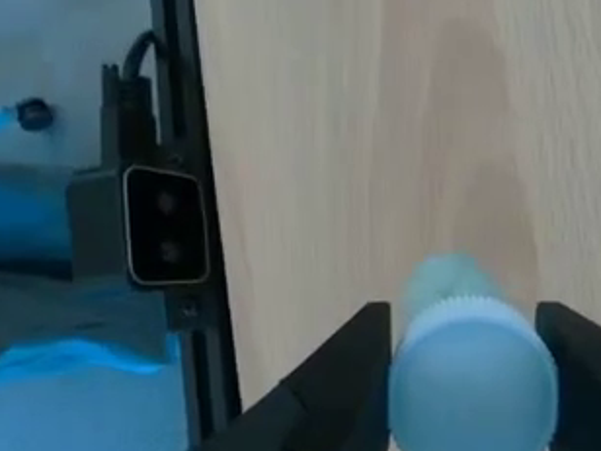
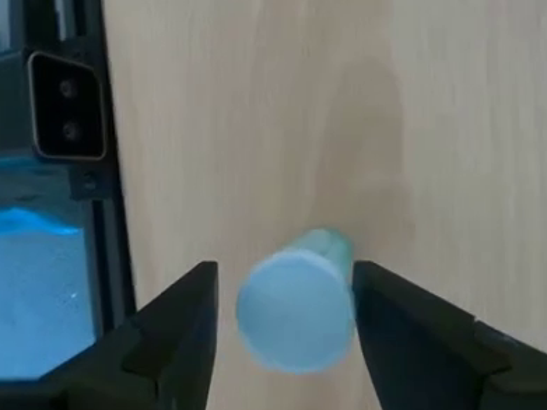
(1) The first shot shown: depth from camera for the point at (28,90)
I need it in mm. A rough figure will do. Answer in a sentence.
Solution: The camera sees the point at (28,90) at a depth of 1489 mm.
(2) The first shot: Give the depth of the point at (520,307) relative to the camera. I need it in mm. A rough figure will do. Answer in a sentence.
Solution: From where the picture was taken, the point at (520,307) is about 182 mm away.
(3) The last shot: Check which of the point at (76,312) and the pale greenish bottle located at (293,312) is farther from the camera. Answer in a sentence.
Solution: Depth comparison of the point at (76,312) and the pale greenish bottle located at (293,312): the farther is the point at (76,312).
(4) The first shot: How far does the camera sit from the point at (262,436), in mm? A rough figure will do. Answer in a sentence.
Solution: Relative to the camera, the point at (262,436) sits at a depth of 62 mm.
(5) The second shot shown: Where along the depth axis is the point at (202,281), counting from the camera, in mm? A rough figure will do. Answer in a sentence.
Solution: The point at (202,281) has a depth from the camera of 87 mm.
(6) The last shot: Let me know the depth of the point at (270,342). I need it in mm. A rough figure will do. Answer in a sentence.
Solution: The range from the camera to the point at (270,342) is 89 mm.
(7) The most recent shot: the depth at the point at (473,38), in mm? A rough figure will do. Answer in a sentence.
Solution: The point at (473,38) sits 142 mm from the camera.
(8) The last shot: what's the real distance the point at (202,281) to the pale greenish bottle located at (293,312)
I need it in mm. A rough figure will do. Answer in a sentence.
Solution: As the crow flies, the point at (202,281) to the pale greenish bottle located at (293,312) is 19 mm.
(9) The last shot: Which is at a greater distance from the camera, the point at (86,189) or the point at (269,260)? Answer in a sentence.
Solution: Of the point at (86,189) and the point at (269,260), the camera is farther from the point at (86,189).
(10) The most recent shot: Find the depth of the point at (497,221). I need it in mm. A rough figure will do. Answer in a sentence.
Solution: Relative to the camera, the point at (497,221) sits at a depth of 146 mm.
